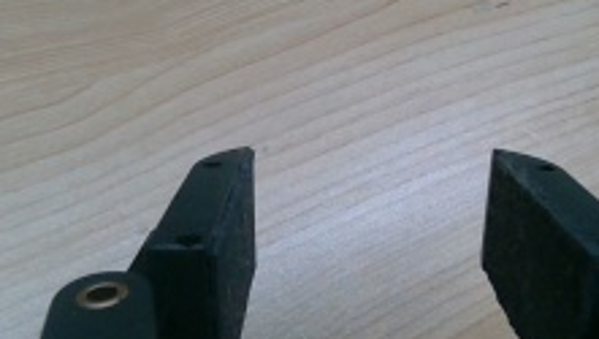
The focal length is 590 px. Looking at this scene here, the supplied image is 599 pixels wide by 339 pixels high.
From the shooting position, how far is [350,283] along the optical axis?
15.8 centimetres

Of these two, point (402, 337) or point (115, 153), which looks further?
point (115, 153)

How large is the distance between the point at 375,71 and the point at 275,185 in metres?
0.059

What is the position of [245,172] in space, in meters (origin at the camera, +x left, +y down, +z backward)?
(0.009, 0.000, -0.101)

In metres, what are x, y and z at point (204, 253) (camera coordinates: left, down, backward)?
(0.012, 0.010, -0.074)

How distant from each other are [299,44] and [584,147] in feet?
0.334

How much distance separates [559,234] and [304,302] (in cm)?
8.7

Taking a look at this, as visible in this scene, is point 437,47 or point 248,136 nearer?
point 248,136

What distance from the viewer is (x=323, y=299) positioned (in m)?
0.155

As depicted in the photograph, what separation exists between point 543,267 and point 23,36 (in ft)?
0.593

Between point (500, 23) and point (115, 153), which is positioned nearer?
point (115, 153)

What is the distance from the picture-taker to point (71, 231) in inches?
6.29

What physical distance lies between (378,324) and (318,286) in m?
0.018

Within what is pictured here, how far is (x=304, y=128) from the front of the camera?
186 millimetres

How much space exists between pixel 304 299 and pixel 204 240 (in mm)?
84

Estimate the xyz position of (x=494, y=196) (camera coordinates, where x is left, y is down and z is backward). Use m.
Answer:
(-0.035, 0.005, -0.103)

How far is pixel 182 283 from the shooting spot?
0.075 metres

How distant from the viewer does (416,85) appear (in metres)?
0.200

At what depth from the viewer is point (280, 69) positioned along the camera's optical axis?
199 millimetres

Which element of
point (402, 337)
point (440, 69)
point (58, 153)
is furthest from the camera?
point (440, 69)

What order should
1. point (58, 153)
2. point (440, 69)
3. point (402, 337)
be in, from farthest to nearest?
point (440, 69)
point (58, 153)
point (402, 337)

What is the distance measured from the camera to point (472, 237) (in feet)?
0.554

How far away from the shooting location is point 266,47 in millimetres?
205
